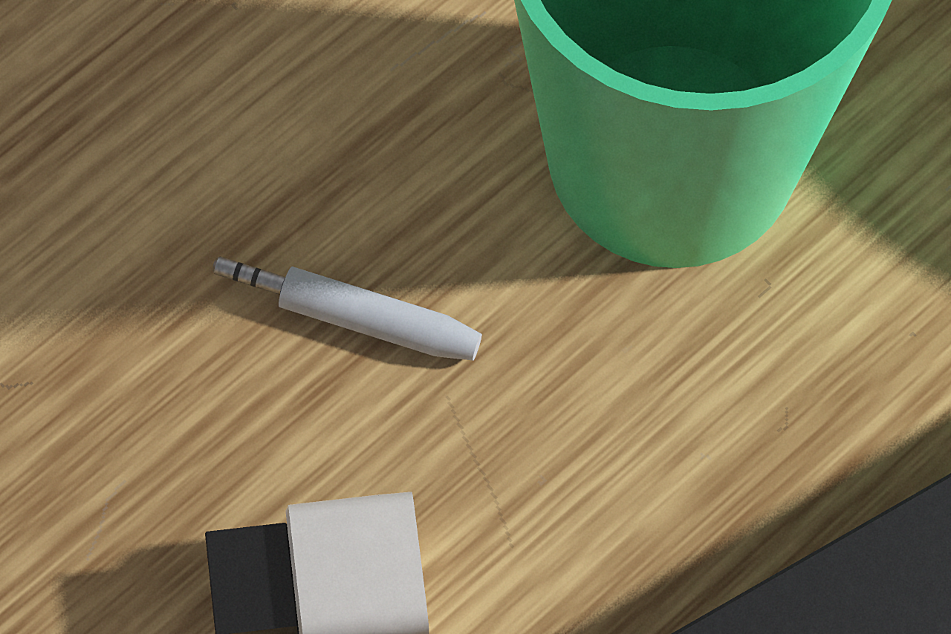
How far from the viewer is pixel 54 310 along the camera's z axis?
0.702 meters

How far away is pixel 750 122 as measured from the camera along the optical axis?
629mm

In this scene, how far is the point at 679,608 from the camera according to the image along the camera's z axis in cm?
68.1

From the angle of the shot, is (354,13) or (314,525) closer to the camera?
(314,525)

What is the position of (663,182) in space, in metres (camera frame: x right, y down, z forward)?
(0.033, -0.023, 0.658)

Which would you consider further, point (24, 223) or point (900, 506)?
point (24, 223)

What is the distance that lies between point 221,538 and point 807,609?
0.341 ft

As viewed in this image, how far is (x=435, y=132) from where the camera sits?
28.20 inches

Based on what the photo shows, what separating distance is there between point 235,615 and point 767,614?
0.093 m

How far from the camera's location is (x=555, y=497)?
68.9cm

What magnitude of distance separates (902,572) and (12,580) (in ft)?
0.523

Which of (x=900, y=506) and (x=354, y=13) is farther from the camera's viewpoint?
(x=354, y=13)

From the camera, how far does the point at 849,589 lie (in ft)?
2.144

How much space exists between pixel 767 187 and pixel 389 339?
0.251ft

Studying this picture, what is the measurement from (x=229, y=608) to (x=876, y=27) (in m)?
0.152

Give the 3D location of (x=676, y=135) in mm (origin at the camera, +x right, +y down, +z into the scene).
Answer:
(34, -30, 633)

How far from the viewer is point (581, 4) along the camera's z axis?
0.692 m

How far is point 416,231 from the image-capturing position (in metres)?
0.709

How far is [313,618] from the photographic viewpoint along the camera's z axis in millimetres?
660

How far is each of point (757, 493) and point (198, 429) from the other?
0.337ft

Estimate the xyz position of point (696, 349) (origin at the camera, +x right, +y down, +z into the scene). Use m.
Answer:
(0.041, 0.006, 0.700)
